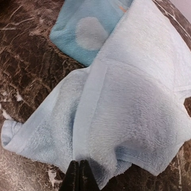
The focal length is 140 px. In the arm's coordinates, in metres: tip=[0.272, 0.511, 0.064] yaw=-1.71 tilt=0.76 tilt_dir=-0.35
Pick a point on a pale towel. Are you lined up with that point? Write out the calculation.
Pale towel: at (130, 100)
Where the gripper would land if it went straight down: (70, 156)
Gap right in the image ≈ 0.040 m
Gap up in the image ≈ 0.049 m
Image right, in the arm's axes = (cos(yaw), sin(yaw)) = (cos(-1.71), sin(-1.71)) = (-0.139, -0.990)
Image up, in the arm's axes = (-sin(yaw), cos(yaw)) = (0.990, -0.139)
Move = gap right × image right + gap up × image up = 0.040 × (-0.139, -0.990) + 0.049 × (0.990, -0.139) = (0.043, -0.046) m
Target = tip + move = (0.272, 0.511) + (0.043, -0.046) = (0.315, 0.465) m
Length of the move = √(0.043² + (-0.046)²) = 0.063 m
Lined up (within 0.02 m)? 0.063 ≥ 0.02, so no
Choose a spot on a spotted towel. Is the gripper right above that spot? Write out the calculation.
Spotted towel: at (89, 28)
Where the gripper would land if it went straight down: (70, 156)
Gap right in the image ≈ 0.017 m
Gap up in the image ≈ 0.145 m
Image right, in the arm's axes = (cos(yaw), sin(yaw)) = (cos(-1.71), sin(-1.71)) = (-0.139, -0.990)
Image up, in the arm's axes = (-sin(yaw), cos(yaw)) = (0.990, -0.139)
Move = gap right × image right + gap up × image up = 0.017 × (-0.139, -0.990) + 0.145 × (0.990, -0.139) = (0.141, -0.037) m
Target = tip + move = (0.272, 0.511) + (0.141, -0.037) = (0.413, 0.474) m
Length of the move = √(0.141² + (-0.037)²) = 0.146 m
Lined up (within 0.02 m)? 0.146 ≥ 0.02, so no
